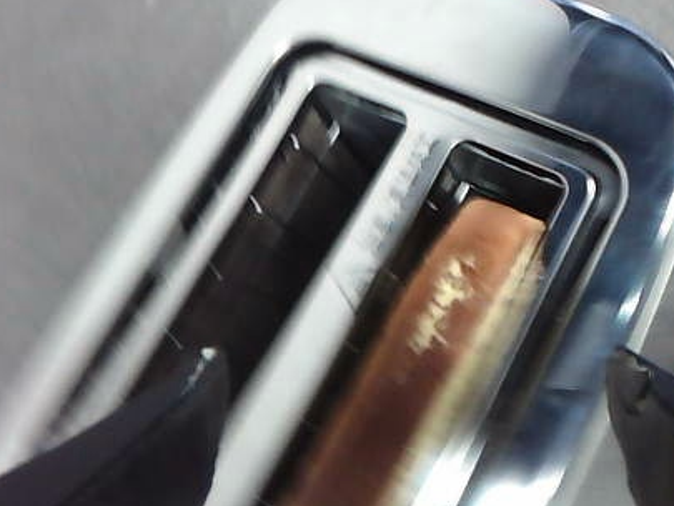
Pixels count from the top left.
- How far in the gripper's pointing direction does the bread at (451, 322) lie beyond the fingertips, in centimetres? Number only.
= 2.6
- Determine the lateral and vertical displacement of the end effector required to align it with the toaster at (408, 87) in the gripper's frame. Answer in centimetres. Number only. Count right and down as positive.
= -0.3, -2.8
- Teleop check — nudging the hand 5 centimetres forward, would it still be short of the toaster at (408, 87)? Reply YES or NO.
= YES
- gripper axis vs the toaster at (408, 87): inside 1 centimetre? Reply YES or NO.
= NO
